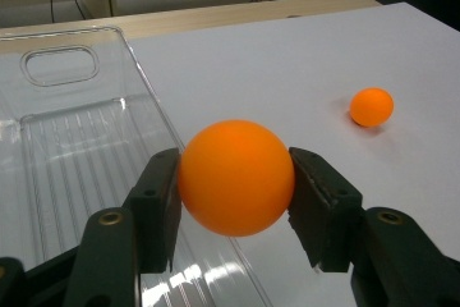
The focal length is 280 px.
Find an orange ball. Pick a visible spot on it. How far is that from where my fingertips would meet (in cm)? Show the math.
Where the fingertips would meet: at (230, 172), depth: about 11.4 cm
Orange ball: at (371, 105), depth: about 27.4 cm
Ahead = object depth - fingertip depth = 27.4 - 11.4 = 16.0 cm
Right of the fingertips: about 15.3 cm
Down from the fingertips: about -5.5 cm
Total distance = sqrt(ahead^2 + right^2 + down^2) = sqrt(16.0^2 + 15.3^2 + (-5.5)^2) = 22.8 cm
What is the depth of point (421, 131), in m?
0.305
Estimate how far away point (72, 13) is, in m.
1.176
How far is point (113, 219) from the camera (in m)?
0.069
